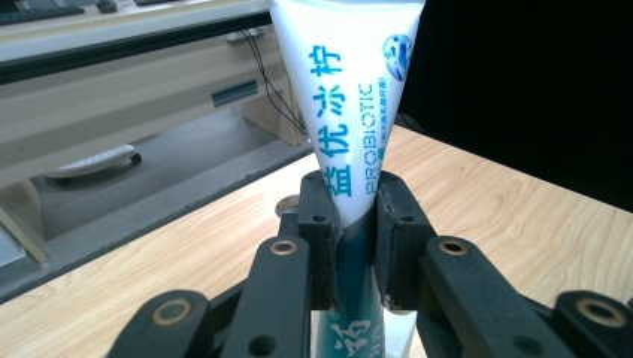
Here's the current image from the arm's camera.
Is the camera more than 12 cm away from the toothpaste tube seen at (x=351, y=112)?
No.
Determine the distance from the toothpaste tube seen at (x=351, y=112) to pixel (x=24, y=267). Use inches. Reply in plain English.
The 3D distance between the toothpaste tube seen at (x=351, y=112) and pixel (x=24, y=267) comes to 60.4 in.
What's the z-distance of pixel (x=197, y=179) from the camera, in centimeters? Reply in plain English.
Pixel (x=197, y=179) lies at roughly 153.6 cm from the camera.
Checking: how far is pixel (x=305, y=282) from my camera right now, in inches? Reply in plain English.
The distance between the lens and pixel (x=305, y=282) is 2.4 in.
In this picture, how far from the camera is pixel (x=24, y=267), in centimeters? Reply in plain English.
The range from the camera to pixel (x=24, y=267) is 114.7 cm.
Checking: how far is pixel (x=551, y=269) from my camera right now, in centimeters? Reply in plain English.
Along the camera's viewing axis, pixel (x=551, y=269) is 28.9 cm out.
